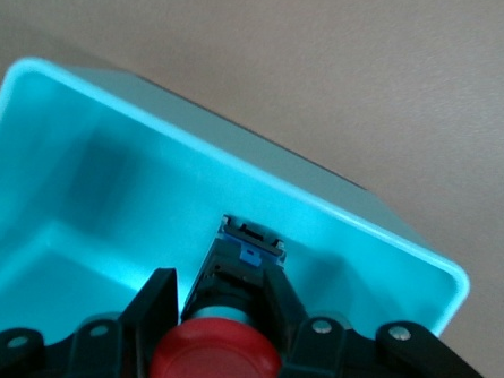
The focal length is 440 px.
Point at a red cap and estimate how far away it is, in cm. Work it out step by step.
Pixel: (215, 361)
Edge pixels: (154, 354), (278, 354)
Apparent size = 278 − 154 = 124 px
Actual size ≈ 3.4 cm
Distance from the camera = focal length × actual size ÷ apparent size = 440 × 3.4 ÷ 124 = 12.1 cm
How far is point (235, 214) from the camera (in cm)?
20.0
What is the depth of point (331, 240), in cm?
20.1
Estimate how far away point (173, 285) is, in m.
0.155
